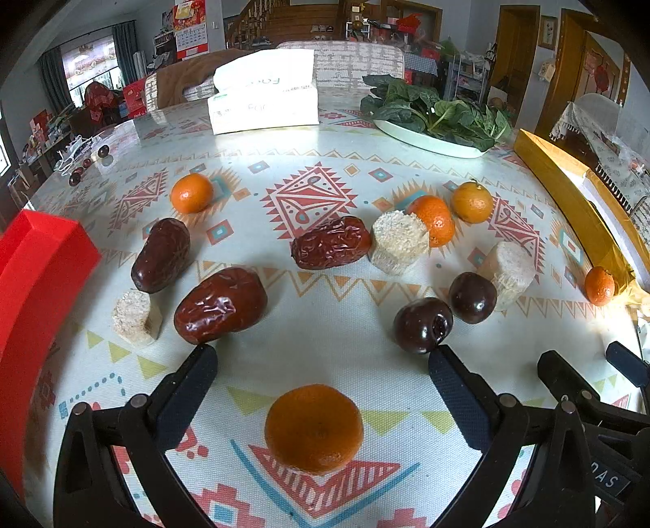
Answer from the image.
point (534,300) depth from viewpoint: 12.7 centimetres
point (295,159) camera distance: 21.8 centimetres
distance from camera to point (275,91): 22.9 centimetres
distance camera to point (325,371): 10.7 centimetres
point (360,282) depth: 13.6 centimetres
point (439,122) depth: 21.7 centimetres
point (458,306) camera range: 11.1 centimetres
distance from point (295,159) to point (360,282): 14.7 centimetres
